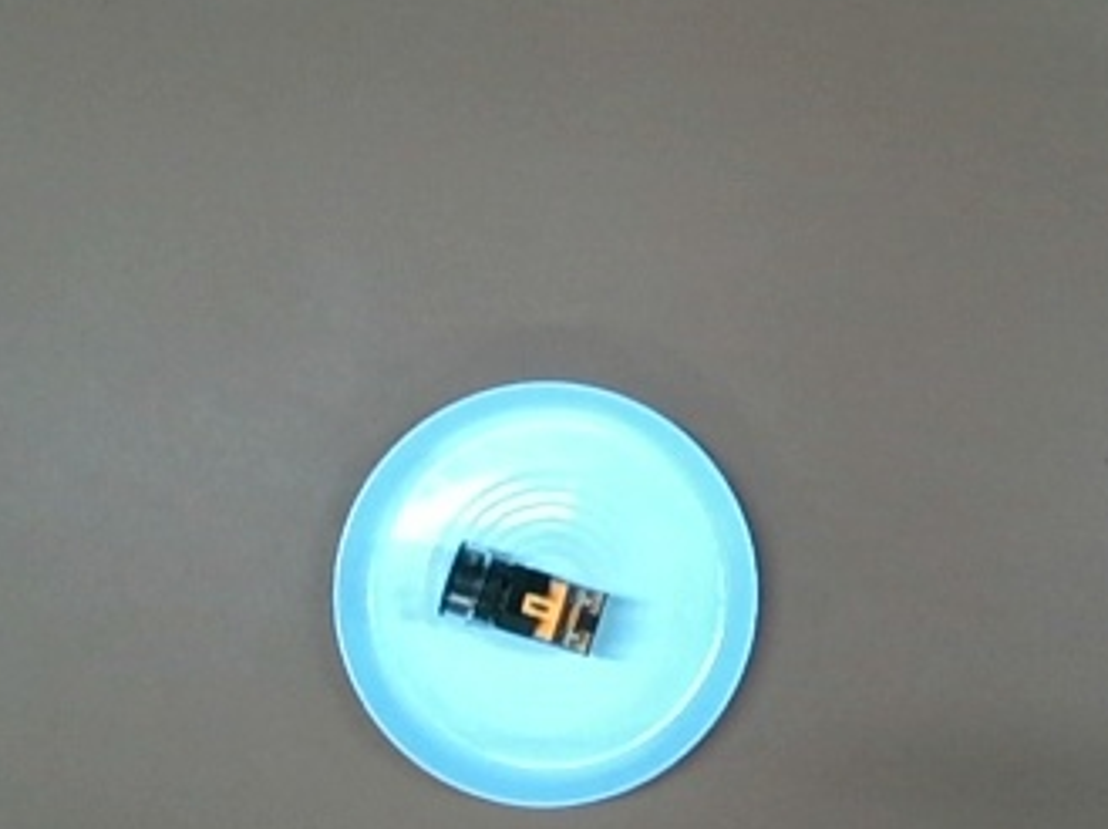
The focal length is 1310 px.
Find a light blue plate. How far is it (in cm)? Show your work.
Pixel: (574, 480)
Endpoints: (545, 382), (545, 807)
Span in pixels = 807 − 382 = 425 px
Real span ≈ 18.7 cm
Distance from the camera = focal length × real span / span in pixels = 1310 × 18.7 / 425 = 57.6 cm
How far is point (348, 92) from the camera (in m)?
0.600
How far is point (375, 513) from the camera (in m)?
0.582
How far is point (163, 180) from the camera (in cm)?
59.9
